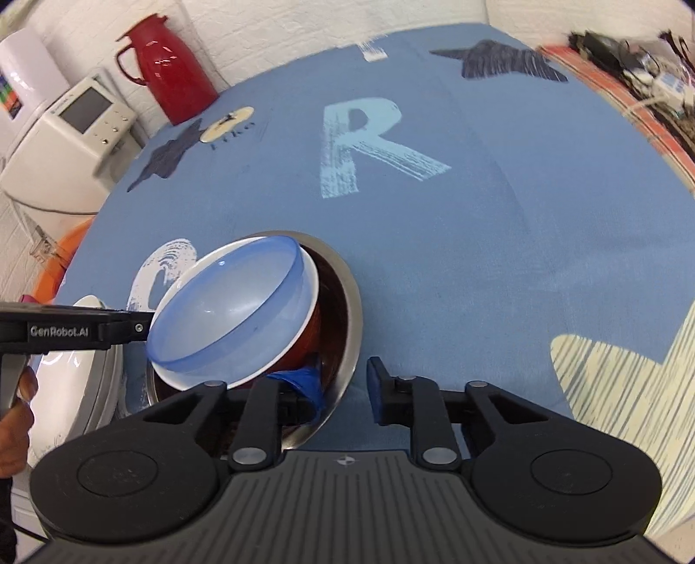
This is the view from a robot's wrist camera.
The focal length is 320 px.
Operator: I want to know how far the point at (510,100) is from the point at (461,262).
a. 5.3 inches
b. 2.9 inches
c. 9.6 inches
Robot: c. 9.6 inches
Operator: Given the point at (542,252) and the point at (256,359), return the one farther from the camera.
a. the point at (542,252)
b. the point at (256,359)
Robot: a. the point at (542,252)
Operator: In terms of distance to the camera, which is greater: the point at (510,100) or the point at (498,309)?
a. the point at (498,309)
b. the point at (510,100)
Robot: b. the point at (510,100)
Operator: From where this photo was taken, how far away is the point at (484,472)?
a. 1.9 inches
b. 7.9 inches
c. 3.1 inches
d. 4.9 inches
Robot: a. 1.9 inches
Operator: depth of the point at (606,274)
a. 4.3 inches
b. 6.5 inches
Robot: b. 6.5 inches
